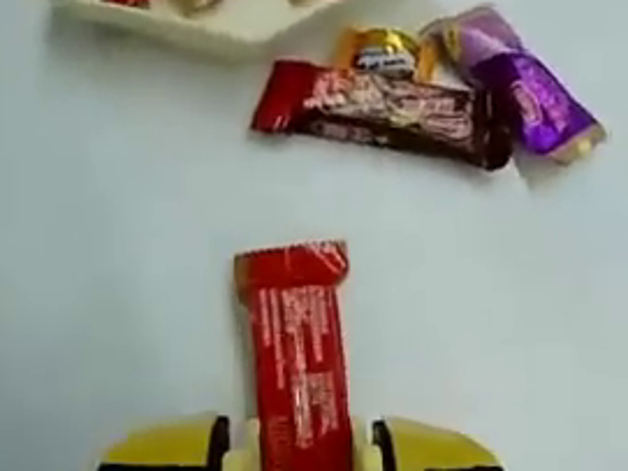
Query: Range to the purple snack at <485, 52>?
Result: Approx. 18.5 centimeters
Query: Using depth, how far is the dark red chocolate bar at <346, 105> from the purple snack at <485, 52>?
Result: Approx. 6.5 centimeters
